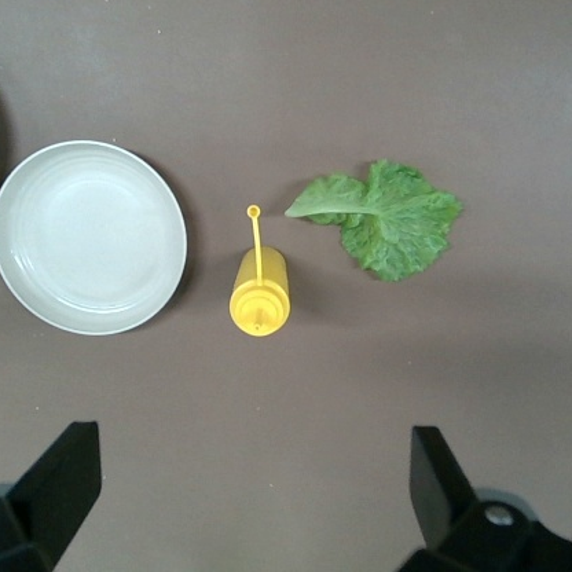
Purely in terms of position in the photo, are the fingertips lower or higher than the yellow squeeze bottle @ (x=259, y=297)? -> In the photo, the fingertips appear lower than the yellow squeeze bottle @ (x=259, y=297).
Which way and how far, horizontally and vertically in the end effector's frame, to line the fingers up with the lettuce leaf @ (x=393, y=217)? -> You'd move 11 centimetres to the right and 4 centimetres up.
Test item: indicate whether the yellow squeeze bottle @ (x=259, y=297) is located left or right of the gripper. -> Left, judging by the image.
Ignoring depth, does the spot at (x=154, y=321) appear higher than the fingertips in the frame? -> Yes.
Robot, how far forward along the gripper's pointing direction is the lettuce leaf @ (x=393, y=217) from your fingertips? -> 37 centimetres or so.
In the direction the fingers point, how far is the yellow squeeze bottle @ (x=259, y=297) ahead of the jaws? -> 25 centimetres ahead.
